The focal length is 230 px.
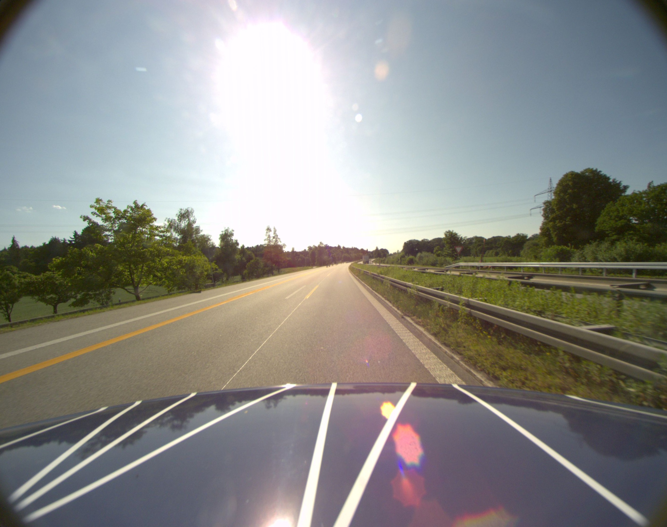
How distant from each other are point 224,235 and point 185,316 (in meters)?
62.9

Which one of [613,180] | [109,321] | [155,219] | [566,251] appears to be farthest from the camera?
[613,180]

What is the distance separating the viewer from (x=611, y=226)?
49714mm

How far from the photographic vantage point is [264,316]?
7.45 metres

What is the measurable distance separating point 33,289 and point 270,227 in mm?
29693

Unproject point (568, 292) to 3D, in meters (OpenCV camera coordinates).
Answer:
(4.22, 0.47, 4.23)

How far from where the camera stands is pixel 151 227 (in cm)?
1542

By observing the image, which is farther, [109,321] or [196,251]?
[196,251]

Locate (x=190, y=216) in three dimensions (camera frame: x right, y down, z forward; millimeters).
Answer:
(-28543, -9789, 46412)

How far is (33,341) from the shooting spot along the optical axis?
554 centimetres

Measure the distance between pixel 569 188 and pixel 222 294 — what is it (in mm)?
90738

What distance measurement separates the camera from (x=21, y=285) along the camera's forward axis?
868 inches

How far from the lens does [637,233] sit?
4850 centimetres

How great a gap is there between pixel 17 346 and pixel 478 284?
10.9 m

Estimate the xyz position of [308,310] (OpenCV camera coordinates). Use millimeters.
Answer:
(-917, 1580, 8286)

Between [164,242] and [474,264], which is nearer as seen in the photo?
[164,242]

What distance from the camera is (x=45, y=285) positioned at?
25.5 m

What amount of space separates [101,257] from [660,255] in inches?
1263

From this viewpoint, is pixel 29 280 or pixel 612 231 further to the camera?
pixel 612 231

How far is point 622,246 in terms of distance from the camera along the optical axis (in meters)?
14.3

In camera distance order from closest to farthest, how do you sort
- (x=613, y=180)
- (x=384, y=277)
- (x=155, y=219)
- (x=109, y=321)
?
(x=109, y=321) → (x=384, y=277) → (x=155, y=219) → (x=613, y=180)

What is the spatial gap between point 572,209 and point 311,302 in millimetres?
86675

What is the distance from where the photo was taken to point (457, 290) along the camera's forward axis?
6.20m
